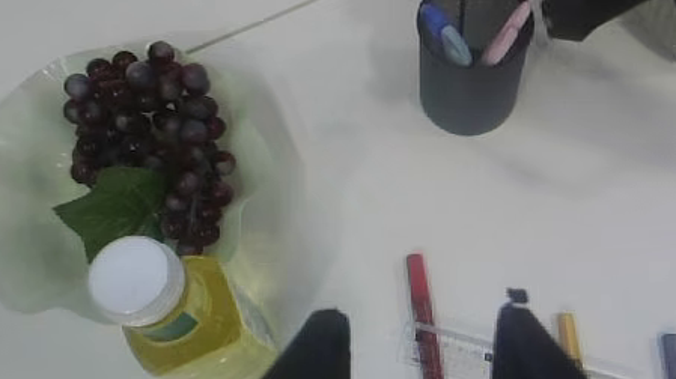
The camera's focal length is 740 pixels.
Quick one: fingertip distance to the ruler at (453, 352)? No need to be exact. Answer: 42 cm
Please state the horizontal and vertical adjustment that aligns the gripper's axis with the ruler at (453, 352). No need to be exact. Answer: 3 cm to the right and 24 cm down
